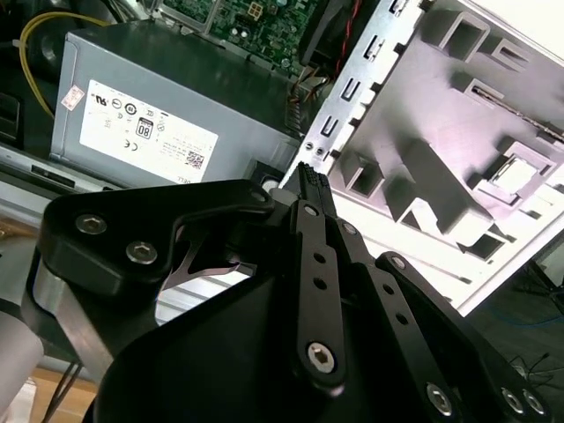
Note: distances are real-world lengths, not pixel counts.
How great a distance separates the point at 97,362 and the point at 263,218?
2.51 inches

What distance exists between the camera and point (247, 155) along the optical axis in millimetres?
216

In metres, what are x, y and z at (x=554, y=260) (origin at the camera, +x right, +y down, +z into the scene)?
(1.052, 0.196, 1.326)

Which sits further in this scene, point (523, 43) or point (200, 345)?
point (523, 43)

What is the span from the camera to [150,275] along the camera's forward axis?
0.072 meters

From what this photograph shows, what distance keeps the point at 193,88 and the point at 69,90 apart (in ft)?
0.234

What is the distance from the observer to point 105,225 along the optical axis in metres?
0.078

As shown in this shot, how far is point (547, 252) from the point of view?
52.45 inches

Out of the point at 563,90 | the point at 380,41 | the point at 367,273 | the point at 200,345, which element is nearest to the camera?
the point at 200,345

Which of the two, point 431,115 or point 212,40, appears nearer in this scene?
point 212,40

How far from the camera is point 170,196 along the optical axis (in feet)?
0.318

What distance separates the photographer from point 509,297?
5.334 ft

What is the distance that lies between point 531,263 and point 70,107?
152.0cm

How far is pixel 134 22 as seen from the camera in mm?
256

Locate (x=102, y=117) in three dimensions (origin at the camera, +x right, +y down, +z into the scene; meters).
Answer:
(-0.107, -0.055, 0.206)

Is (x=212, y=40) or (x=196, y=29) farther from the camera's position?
(x=212, y=40)

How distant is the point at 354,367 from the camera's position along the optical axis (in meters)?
0.074

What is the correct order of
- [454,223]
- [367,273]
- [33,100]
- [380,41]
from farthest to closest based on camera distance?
[33,100] → [454,223] → [380,41] → [367,273]

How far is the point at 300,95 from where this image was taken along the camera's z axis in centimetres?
27.5

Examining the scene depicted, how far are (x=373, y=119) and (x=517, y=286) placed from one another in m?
1.645

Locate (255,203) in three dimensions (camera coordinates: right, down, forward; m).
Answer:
(-0.009, -0.002, 0.117)

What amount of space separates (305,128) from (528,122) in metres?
0.267

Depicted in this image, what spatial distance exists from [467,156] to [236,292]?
1.203 feet
